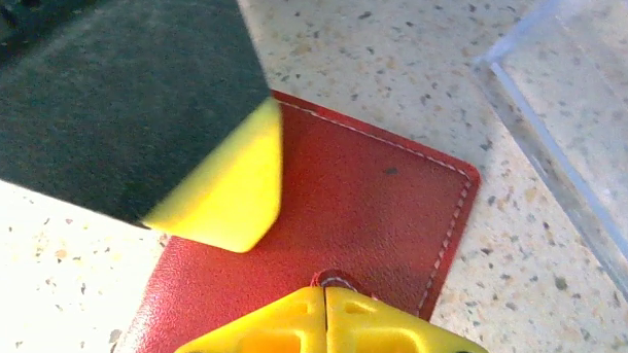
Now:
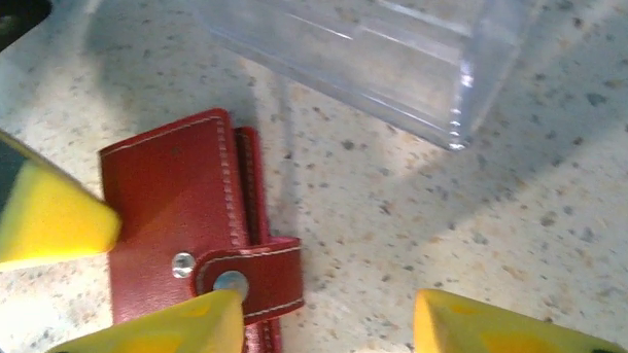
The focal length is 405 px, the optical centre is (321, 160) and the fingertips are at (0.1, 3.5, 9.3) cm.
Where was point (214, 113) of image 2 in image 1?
[466, 170]
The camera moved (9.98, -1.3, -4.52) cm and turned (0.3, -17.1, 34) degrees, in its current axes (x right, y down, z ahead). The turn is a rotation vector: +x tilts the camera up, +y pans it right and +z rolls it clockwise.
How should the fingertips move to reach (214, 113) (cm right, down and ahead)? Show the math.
Match in image 1: (466, 170)
Lens distortion: small
Without the rotation = (466, 170) rotated by (-0.3, 17.1, -34) degrees = (592, 38)
Disparity in x = 592 − 214 = 378 px
Pixels from centre = 592 − 321 = 271 px
Depth = (focal length × move right − pixels from centre × move ahead) / disparity = (405 × 9.98 − 271 × (-4.52)) / 378 = (4041.9 − (-1224.92)) / 378 = 5266.82 / 378 = 13.9 cm
Right of the camera = (x − centre x) × depth / focal length = (214 − 321) × 13.9 / 405 = -3.7 cm
Down from the camera = (y − centre y) × depth / focal length = (113 − 160) × 13.9 / 405 = -1.6 cm
Offset = (right, down, depth) − fingertips = (-3.7, -1.6, 13.9) − (0.1, 3.5, 9.3) = (-3.8, -5.1, 4.6) cm
Between the fingers? no
